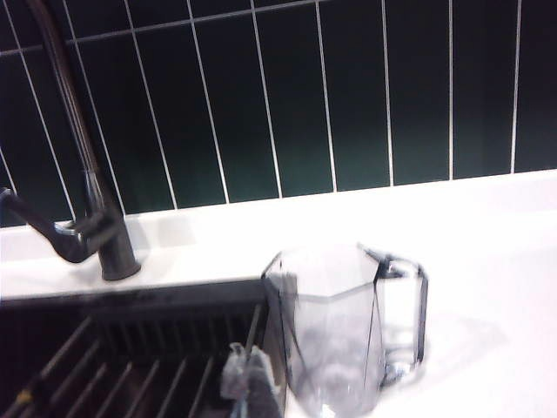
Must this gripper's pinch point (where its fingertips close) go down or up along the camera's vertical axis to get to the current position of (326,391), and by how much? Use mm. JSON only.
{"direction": "down", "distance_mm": 87}

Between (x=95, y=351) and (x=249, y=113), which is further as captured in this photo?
(x=249, y=113)

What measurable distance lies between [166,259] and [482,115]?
46.1 cm

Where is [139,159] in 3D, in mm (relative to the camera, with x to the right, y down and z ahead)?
(-202, -67, 557)

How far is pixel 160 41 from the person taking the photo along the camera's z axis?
0.501 m

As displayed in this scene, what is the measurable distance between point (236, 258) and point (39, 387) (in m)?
0.253

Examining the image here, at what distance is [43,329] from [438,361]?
45.1cm

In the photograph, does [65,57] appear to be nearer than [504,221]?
Yes

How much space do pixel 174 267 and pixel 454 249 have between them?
356 millimetres

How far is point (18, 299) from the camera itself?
0.500 metres

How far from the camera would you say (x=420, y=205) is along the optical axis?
53.7cm

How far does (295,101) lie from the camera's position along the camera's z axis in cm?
51.6

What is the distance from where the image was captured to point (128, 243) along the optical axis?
0.521 meters

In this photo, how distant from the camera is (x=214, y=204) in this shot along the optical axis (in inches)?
22.56

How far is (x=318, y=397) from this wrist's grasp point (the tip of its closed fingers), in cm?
20.4

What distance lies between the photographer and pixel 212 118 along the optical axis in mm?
531

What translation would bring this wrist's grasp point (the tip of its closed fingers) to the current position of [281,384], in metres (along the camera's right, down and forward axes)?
(0.007, 0.098, 0.208)

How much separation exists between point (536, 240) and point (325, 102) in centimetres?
30.2

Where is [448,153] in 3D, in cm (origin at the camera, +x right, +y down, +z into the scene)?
(21.8, -7.1, 52.4)

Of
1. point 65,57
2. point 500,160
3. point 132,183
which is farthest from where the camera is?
point 132,183

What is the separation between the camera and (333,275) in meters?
0.296

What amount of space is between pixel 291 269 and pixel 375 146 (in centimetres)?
29.4

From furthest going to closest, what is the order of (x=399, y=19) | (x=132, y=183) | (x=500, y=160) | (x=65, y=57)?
(x=132, y=183) > (x=500, y=160) > (x=399, y=19) > (x=65, y=57)

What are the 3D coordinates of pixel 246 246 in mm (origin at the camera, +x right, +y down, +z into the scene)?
(-53, 55, 563)

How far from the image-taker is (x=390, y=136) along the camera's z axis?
0.522 m

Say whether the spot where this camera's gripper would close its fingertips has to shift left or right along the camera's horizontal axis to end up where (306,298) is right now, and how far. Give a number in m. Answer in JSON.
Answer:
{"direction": "right", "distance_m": 0.023}

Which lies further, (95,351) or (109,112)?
(109,112)
